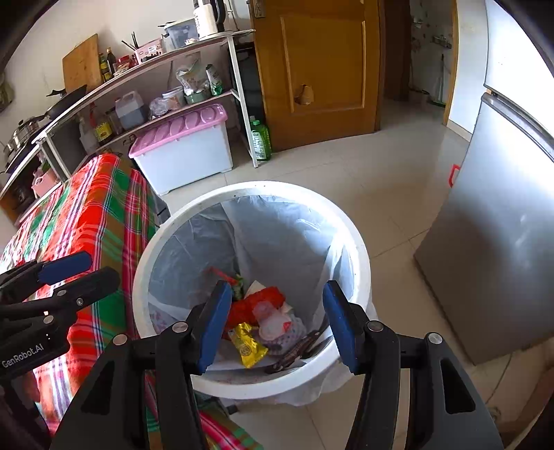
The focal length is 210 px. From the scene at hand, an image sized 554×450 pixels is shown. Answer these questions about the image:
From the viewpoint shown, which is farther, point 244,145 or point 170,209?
point 244,145

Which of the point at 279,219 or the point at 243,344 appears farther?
the point at 279,219

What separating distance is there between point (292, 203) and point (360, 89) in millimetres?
1224

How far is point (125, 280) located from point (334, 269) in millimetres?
265

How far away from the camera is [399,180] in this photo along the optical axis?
3.120ft

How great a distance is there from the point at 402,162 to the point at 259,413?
1.360 meters

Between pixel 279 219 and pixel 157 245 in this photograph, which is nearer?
pixel 157 245

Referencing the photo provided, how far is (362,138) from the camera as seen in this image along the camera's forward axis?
48.33 inches

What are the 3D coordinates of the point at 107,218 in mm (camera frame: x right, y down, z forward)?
(-249, -21, 245)

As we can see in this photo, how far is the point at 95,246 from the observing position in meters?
0.195

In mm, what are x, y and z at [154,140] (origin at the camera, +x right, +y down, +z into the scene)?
(-599, -461, 862)

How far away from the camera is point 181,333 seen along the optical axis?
0.069 metres

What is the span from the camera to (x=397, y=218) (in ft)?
2.610

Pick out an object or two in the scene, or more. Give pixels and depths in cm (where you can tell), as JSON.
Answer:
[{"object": "red net bag", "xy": [256, 305]}, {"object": "white trash bin", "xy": [359, 263], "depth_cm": 17.6}, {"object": "yellow wrapper", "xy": [248, 344], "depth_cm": 21.2}]

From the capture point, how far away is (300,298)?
0.323 metres

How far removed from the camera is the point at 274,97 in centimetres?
93.7

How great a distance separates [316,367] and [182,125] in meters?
1.135

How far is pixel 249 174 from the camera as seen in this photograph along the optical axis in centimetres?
107.0
